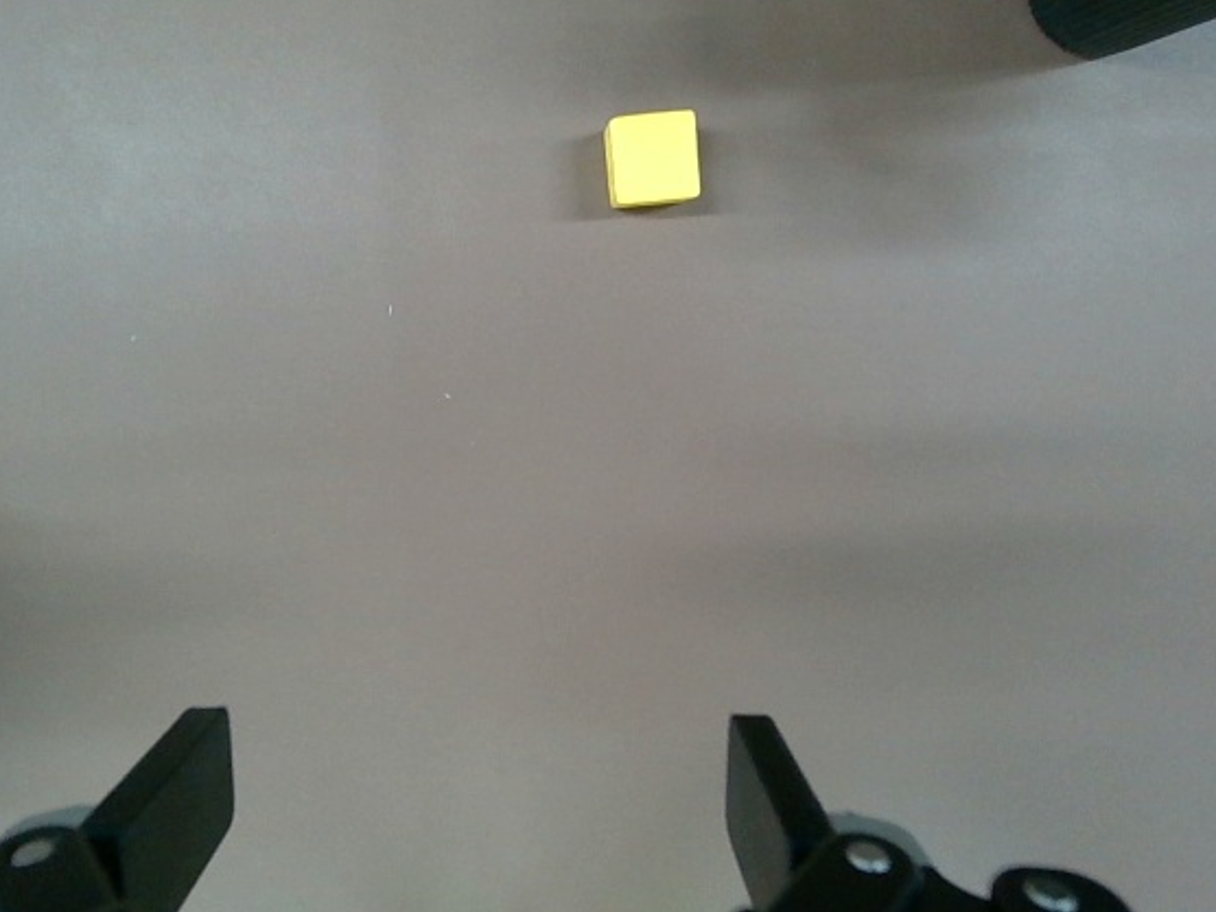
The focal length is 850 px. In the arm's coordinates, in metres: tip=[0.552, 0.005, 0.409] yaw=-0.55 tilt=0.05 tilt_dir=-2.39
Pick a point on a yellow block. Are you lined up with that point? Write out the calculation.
Yellow block: at (652, 149)
Spot straight below the gripper: (530, 413)
Gap right in the image ≈ 0.074 m
Gap up in the image ≈ 0.161 m
Image right, in the arm's axes = (cos(yaw), sin(yaw)) = (cos(-0.55), sin(-0.55)) = (0.853, -0.523)
Image up, in the arm's axes = (-sin(yaw), cos(yaw)) = (0.523, 0.853)
Move = gap right × image right + gap up × image up = 0.074 × (0.853, -0.523) + 0.161 × (0.523, 0.853) = (0.147, 0.099) m
New position = tip + move = (0.552, 0.005) + (0.147, 0.099) = (0.699, 0.104) m
Length of the move = √(0.147² + 0.099²) = 0.177 m
Lined up (within 0.02 m)? 0.177 ≥ 0.02, so no
